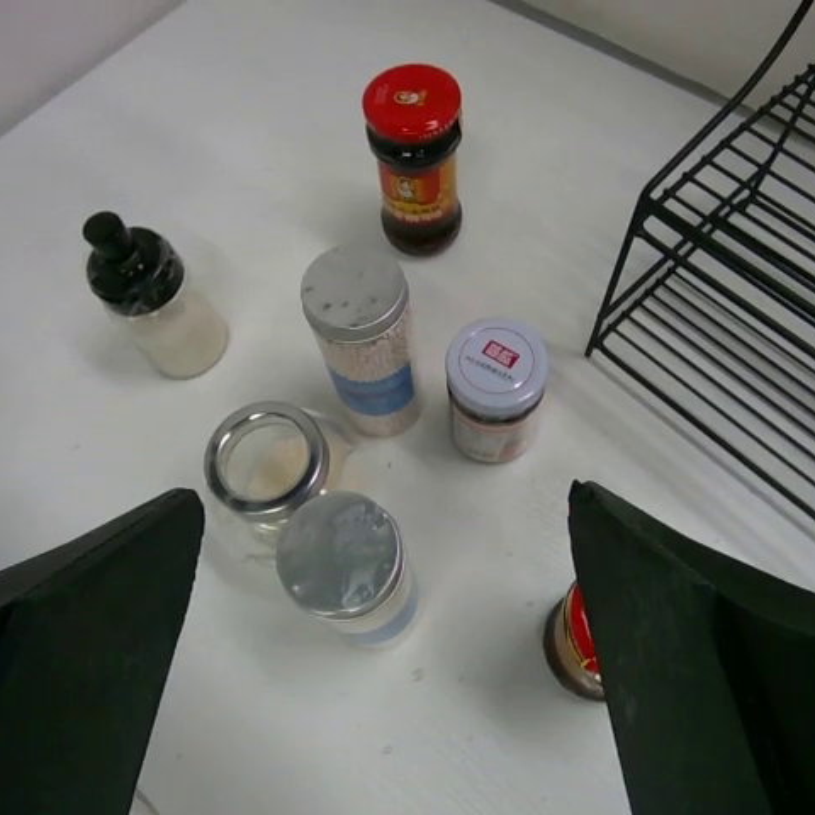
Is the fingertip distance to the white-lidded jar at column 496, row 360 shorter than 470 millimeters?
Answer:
Yes.
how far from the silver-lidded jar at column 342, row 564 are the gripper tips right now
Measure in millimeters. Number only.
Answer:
159
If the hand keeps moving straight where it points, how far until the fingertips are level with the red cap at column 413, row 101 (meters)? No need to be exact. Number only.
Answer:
0.35
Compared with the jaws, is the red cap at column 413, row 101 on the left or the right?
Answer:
right
